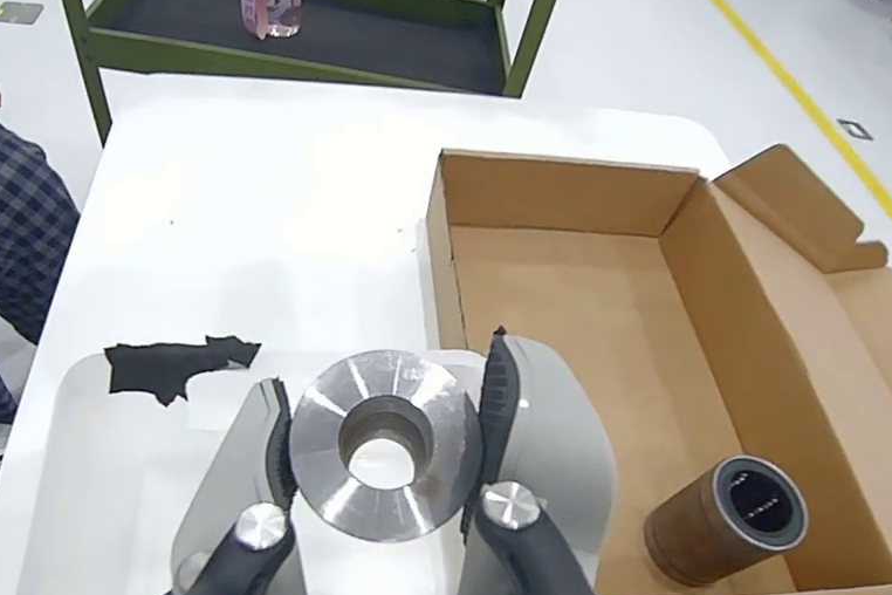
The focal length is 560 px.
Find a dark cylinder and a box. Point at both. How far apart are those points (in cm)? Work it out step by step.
Dark cylinder: at (769, 519), depth ≈ 28.0 cm
Box: at (722, 316), depth ≈ 39.6 cm
Difference in the image plane ≈ 12.5 cm
Depth difference = 39.6 − 28.0 = 11.6 cm
Straight-line distance = √(difference in the image plane² + depth difference²) = √(12.5² + 11.6²) = 17.1 cm
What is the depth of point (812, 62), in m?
2.150
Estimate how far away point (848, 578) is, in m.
0.288
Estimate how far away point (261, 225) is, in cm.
43.2
